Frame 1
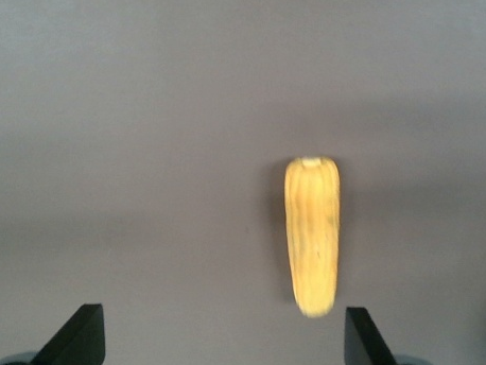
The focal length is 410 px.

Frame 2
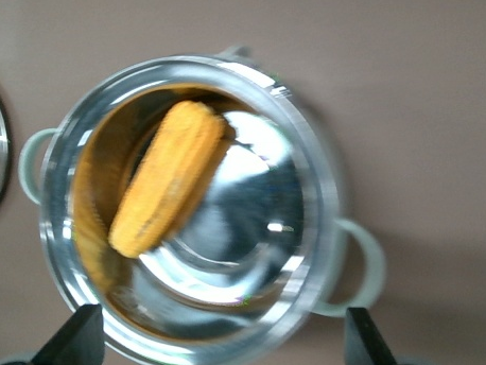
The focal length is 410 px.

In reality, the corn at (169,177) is 6.4 centimetres wide.
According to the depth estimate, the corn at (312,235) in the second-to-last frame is 36.4 centimetres from the camera.
